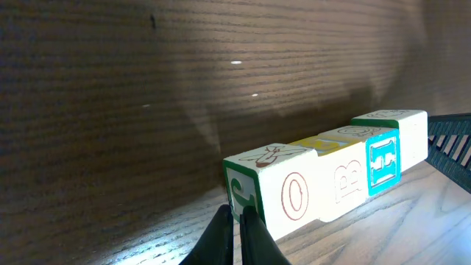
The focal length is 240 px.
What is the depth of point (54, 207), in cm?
7.9
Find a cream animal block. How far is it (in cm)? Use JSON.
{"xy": [272, 183], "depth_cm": 8.6}
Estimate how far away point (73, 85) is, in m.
0.079
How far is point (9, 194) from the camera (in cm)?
7.3
